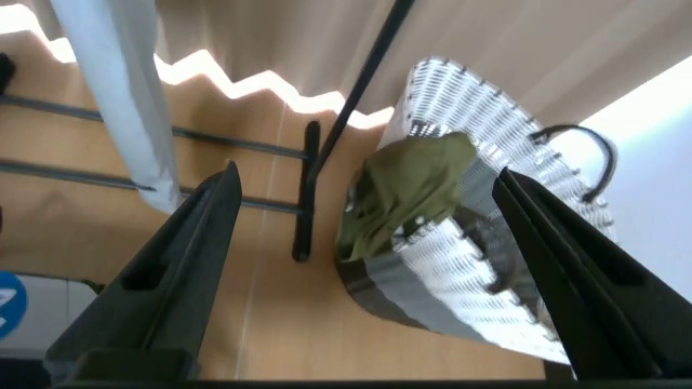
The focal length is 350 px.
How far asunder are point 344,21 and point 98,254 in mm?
697

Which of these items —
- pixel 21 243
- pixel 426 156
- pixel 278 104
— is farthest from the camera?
pixel 278 104

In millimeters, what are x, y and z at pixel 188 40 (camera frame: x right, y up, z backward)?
(-363, 363, -811)

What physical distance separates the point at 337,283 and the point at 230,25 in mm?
639

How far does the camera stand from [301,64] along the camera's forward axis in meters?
0.888

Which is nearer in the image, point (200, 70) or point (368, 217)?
point (368, 217)

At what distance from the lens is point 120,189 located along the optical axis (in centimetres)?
71.3

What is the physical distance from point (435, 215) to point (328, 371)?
0.481 meters

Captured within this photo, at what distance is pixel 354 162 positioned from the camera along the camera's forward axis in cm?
94.3

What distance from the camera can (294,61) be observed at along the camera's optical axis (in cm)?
87.9

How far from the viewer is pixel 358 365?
0.788 metres

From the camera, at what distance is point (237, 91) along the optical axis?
867 mm

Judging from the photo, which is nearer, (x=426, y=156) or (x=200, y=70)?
(x=426, y=156)

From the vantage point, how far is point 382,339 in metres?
0.831

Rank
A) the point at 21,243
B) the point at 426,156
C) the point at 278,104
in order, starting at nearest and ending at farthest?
the point at 426,156
the point at 21,243
the point at 278,104

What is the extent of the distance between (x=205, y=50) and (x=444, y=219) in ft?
2.336

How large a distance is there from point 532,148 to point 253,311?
644 mm

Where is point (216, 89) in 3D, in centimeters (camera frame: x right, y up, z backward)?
(-31.0, 25.9, -85.0)

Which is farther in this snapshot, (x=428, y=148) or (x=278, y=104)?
(x=278, y=104)

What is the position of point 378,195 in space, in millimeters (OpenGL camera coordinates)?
(48, 0, -481)

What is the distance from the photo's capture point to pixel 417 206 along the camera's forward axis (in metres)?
0.464

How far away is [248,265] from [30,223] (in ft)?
1.352

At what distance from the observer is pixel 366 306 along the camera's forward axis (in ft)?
2.632
